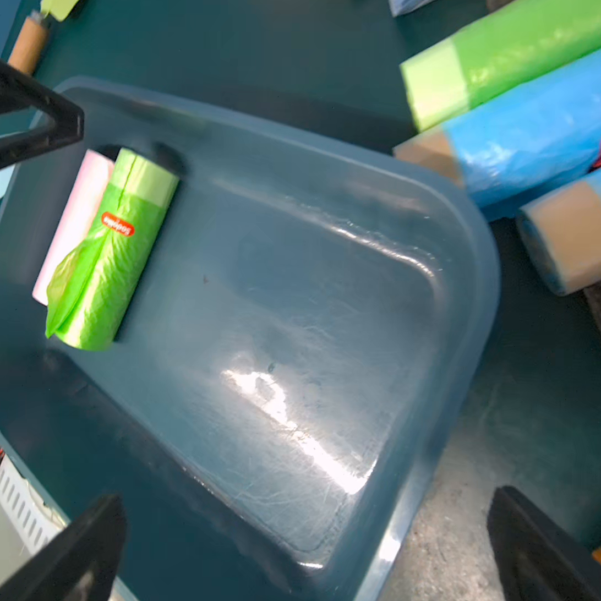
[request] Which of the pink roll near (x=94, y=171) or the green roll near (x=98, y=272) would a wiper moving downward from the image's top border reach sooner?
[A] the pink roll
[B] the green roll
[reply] [A] the pink roll
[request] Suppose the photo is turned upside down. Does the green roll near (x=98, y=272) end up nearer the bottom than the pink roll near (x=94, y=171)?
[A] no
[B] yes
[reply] [A] no
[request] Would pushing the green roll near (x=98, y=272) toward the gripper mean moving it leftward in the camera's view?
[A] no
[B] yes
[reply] [A] no
